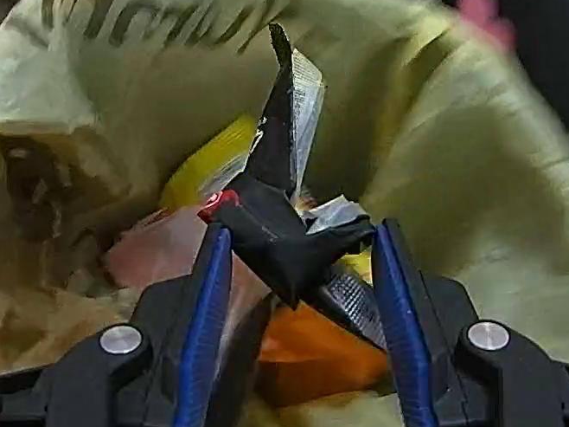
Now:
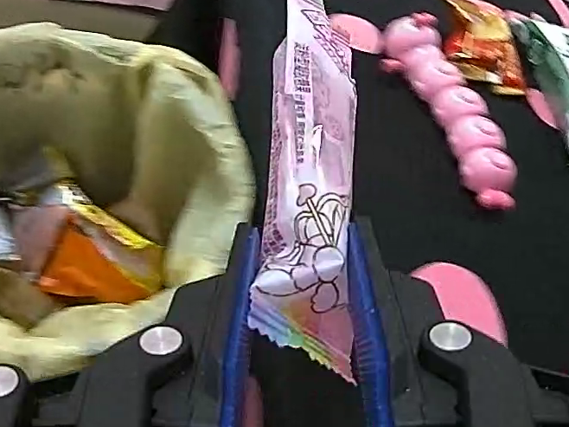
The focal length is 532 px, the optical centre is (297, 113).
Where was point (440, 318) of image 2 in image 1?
on the gripper
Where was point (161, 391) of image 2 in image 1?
on the gripper
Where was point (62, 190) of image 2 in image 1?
hidden
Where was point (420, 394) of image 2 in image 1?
on the gripper
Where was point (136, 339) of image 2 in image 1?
on the gripper
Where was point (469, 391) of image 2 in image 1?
on the gripper
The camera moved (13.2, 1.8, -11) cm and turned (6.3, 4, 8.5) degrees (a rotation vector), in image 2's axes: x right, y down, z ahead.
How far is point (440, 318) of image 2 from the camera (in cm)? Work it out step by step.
Match in image 1: it moves with the camera, so can't triangulate
Estimated depth: about 8.3 cm
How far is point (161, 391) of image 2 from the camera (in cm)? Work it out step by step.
Match in image 1: it moves with the camera, so can't triangulate
Estimated depth: about 7.0 cm
